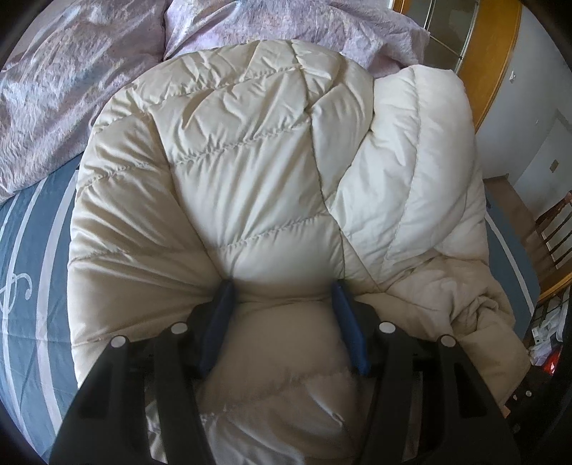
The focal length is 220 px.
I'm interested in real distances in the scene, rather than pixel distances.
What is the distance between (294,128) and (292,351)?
104 millimetres

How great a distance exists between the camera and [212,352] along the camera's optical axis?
72mm

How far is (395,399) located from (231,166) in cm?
11.6

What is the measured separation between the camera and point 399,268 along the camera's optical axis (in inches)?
4.49

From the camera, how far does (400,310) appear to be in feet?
0.320

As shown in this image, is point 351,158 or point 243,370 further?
point 351,158

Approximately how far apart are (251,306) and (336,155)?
0.092 metres

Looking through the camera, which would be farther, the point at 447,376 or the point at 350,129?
the point at 350,129

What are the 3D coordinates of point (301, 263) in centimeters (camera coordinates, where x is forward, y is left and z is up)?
(11.5, -0.9, -1.6)

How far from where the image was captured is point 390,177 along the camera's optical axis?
0.095 meters

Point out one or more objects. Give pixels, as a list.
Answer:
- wooden door [497, 54]
- crumpled lilac duvet [72, 89]
- bed [32, 222]

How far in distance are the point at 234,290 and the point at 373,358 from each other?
0.078m

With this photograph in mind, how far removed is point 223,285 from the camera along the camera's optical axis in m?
0.107

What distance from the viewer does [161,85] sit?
9.5cm

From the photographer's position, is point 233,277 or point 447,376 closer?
point 447,376

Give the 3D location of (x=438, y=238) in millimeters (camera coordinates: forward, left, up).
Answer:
(100, -85, -3)

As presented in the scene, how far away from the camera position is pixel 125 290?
0.262 ft

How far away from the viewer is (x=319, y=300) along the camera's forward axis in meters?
0.122
